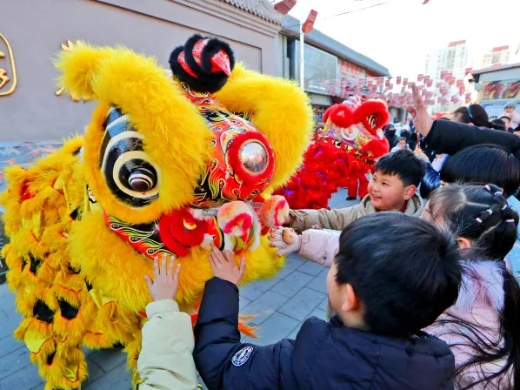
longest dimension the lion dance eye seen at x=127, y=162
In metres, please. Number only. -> 0.264
